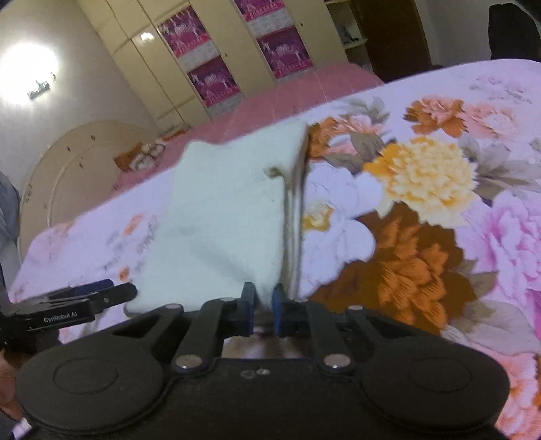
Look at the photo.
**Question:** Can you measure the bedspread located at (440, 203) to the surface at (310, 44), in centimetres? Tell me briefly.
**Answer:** That's roughly 226 cm.

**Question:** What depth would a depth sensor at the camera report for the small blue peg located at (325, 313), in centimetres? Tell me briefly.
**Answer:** I can't tell, because I don't see any small blue peg.

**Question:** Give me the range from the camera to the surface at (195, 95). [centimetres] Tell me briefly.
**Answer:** The camera is 210 cm from the surface at (195, 95).

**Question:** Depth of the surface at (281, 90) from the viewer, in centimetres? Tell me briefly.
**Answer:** Maybe 148 cm.

